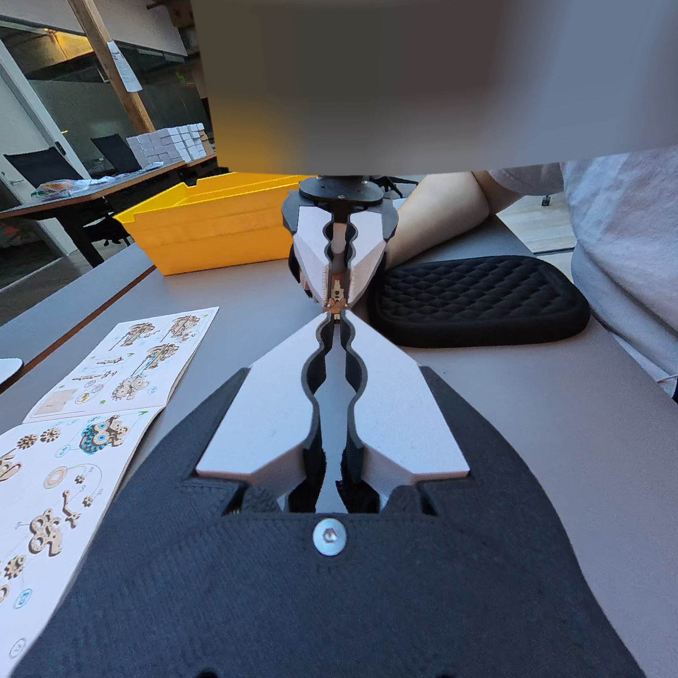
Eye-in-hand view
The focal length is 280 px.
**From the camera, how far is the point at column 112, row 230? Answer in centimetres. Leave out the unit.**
233

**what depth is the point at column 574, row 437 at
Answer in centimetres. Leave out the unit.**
17

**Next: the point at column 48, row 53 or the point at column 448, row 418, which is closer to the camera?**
point at column 448, row 418

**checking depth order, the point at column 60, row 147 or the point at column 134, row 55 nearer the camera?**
point at column 60, row 147

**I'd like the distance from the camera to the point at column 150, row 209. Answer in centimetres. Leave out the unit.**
48

